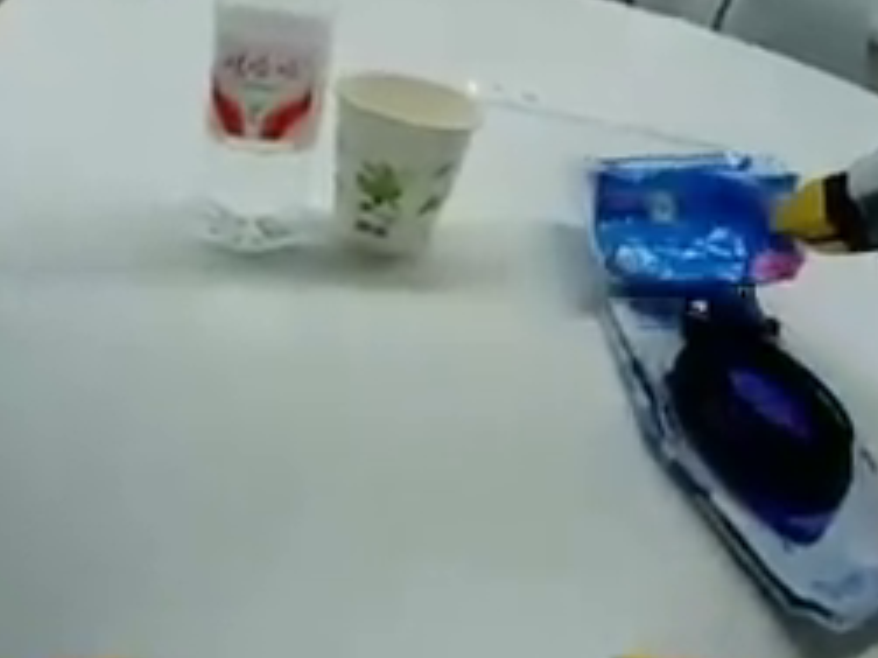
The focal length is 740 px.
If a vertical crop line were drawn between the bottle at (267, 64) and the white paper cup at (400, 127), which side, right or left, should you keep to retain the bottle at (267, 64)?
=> Left
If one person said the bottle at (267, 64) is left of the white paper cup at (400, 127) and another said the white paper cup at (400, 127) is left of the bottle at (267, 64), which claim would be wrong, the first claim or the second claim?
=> The second claim
